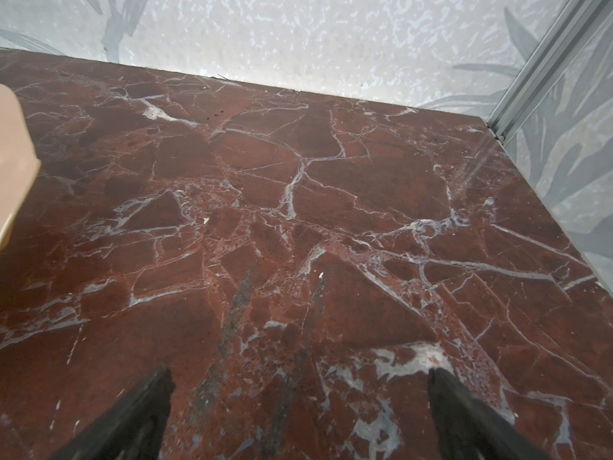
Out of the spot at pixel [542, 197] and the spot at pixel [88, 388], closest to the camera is the spot at pixel [88, 388].
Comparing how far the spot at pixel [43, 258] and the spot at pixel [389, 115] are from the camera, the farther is the spot at pixel [389, 115].
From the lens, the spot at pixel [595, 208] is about 0.314 metres away.
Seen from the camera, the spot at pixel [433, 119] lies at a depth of 0.372 metres.
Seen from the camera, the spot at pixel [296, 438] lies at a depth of 0.135 metres.
